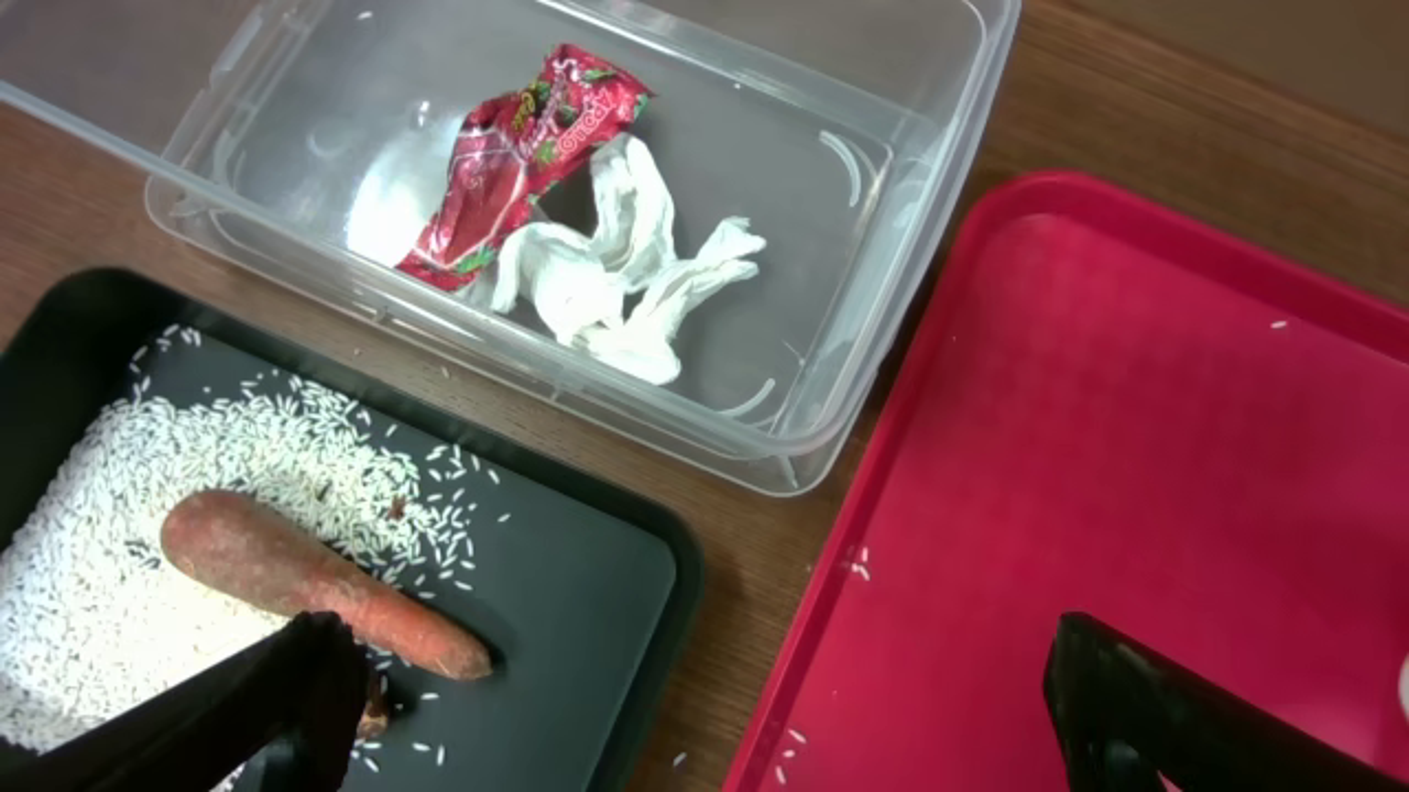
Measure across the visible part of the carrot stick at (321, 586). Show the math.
True size ≈ 12.9 cm
Edge pixels: (169, 511), (492, 672)
Size in pixels = √((492 - 169)² + (672 - 511)²) = 361 px
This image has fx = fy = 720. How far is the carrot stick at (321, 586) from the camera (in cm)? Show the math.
Distance from the camera = focal length × true size / size in pixels = 720 × 12.9 / 361 = 25.7 cm
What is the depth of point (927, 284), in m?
0.311
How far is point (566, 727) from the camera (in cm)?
27.3
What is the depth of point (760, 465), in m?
0.294
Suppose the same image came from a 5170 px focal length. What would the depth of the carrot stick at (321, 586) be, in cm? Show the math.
Distance from the camera = focal length × true size / size in pixels = 5170 × 12.9 / 361 = 184.7 cm
